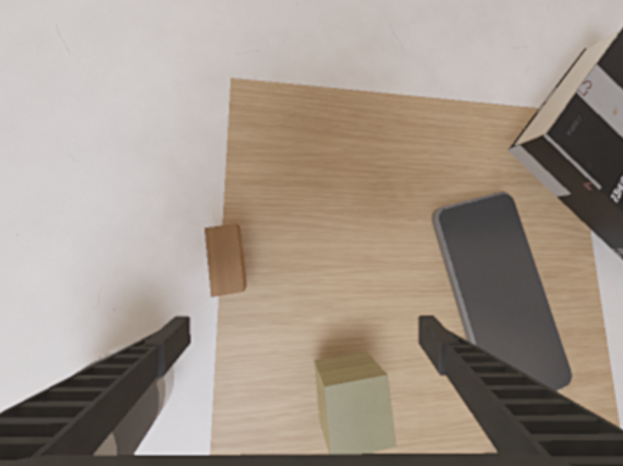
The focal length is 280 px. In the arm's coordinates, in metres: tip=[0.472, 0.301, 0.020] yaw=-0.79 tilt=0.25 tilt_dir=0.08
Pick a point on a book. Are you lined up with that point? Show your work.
Book: pixel (619, 156)
Where the gripper would land: (292, 300)
Offset right in the picture ≈ 0.241 m
Offset up in the picture ≈ 0.100 m
Picture right, in the arm's axes = (cos(yaw), sin(yaw)) = (cos(-0.79), sin(-0.79)) = (0.704, -0.710)
Picture up, in the arm's axes = (-sin(yaw), cos(yaw)) = (0.710, 0.704)
Move = offset right · picture right + offset up · picture up = 0.241 · (0.704, -0.710) + 0.100 · (0.710, 0.704) = (0.241, -0.101) m
Goal = tip + move = (0.472, 0.301) + (0.241, -0.101) = (0.713, 0.200) m
Length of the move = √(0.241² + (-0.101)²) = 0.261 m
Lined up (within 0.02 m)? 0.261 ≥ 0.02, so no
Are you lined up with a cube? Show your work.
Cube: pixel (354, 404)
Where the gripper would land: (292, 300)
Offset right in the picture ≈ 0.031 m
Offset up in the picture ≈ -0.048 m
Picture right, in the arm's axes = (cos(yaw), sin(yaw)) = (cos(-0.79), sin(-0.79)) = (0.704, -0.710)
Picture up, in the arm's axes = (-sin(yaw), cos(yaw)) = (0.710, 0.704)
Move = offset right · picture right + offset up · picture up = 0.031 · (0.704, -0.710) + (-0.048) · (0.710, 0.704) = (-0.012, -0.056) m
Goal = tip + move = (0.472, 0.301) + (-0.012, -0.056) = (0.460, 0.245) m
Length of the move = √((-0.012)² + (-0.056)²) = 0.057 m
Lined up (within 0.02 m)? 0.057 ≥ 0.02, so no
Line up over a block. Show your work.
Block: pixel (225, 259)
Where the gripper would land: (292, 300)
Offset right in the picture ≈ -0.040 m
Offset up in the picture ≈ 0.028 m
Picture right, in the arm's axes = (cos(yaw), sin(yaw)) = (cos(-0.79), sin(-0.79)) = (0.704, -0.710)
Picture up, in the arm's axes = (-sin(yaw), cos(yaw)) = (0.710, 0.704)
Move = offset right · picture right + offset up · picture up = -0.040 · (0.704, -0.710) + 0.028 · (0.710, 0.704) = (-0.008, 0.048) m
Goal = tip + move = (0.472, 0.301) + (-0.008, 0.048) = (0.464, 0.349) m
Length of the move = √((-0.008)² + 0.048²) = 0.049 m
Lined up to begin with (within 0.02 m)? 0.049 ≥ 0.02, so no
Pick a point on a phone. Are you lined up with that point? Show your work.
Phone: pixel (499, 286)
Where the gripper would land: (292, 300)
Offset right in the picture ≈ 0.150 m
Offset up in the picture ≈ 0.005 m
Picture right, in the arm's axes = (cos(yaw), sin(yaw)) = (cos(-0.79), sin(-0.79)) = (0.704, -0.710)
Picture up, in the arm's axes = (-sin(yaw), cos(yaw)) = (0.710, 0.704)
Move = offset right · picture right + offset up · picture up = 0.150 · (0.704, -0.710) + 0.005 · (0.710, 0.704) = (0.109, -0.103) m
Goal = tip + move = (0.472, 0.301) + (0.109, -0.103) = (0.581, 0.198) m
Length of the move = √(0.109² + (-0.103)²) = 0.150 m
Lined up (within 0.02 m)? 0.150 ≥ 0.02, so no
